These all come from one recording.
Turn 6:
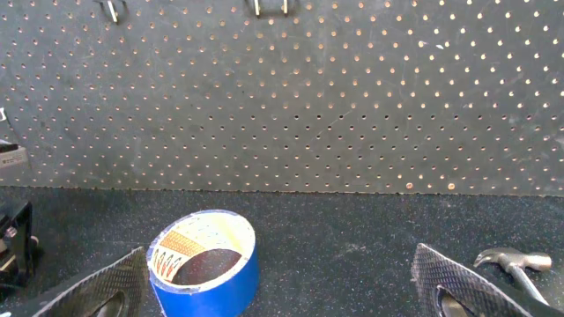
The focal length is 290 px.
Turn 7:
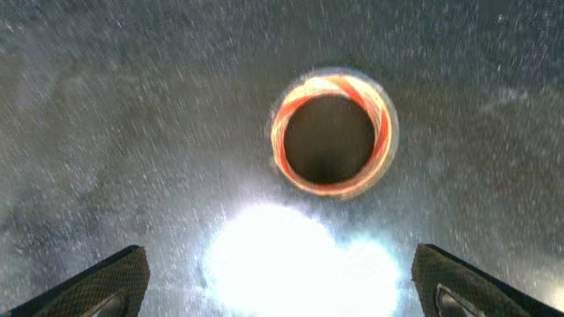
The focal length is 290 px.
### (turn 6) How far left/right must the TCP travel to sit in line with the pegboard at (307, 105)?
Right 1.1 inches

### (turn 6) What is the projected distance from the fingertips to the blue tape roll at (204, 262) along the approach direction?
5.2 inches

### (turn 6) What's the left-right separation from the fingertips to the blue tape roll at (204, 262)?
Left 3.1 inches

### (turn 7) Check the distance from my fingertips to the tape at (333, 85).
5.8 inches

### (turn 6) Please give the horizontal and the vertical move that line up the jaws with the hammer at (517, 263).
Right 8.4 inches, down 5.2 inches

